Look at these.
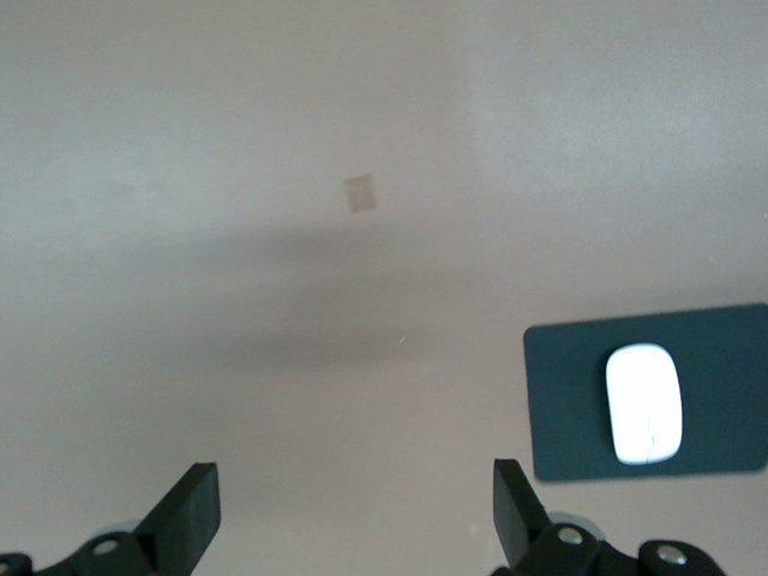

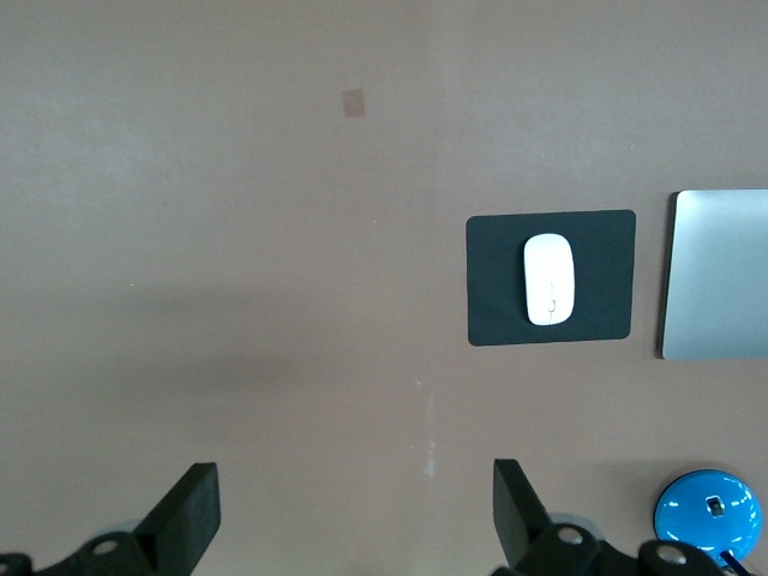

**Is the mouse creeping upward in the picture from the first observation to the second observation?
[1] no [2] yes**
2

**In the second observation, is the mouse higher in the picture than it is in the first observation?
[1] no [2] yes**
2

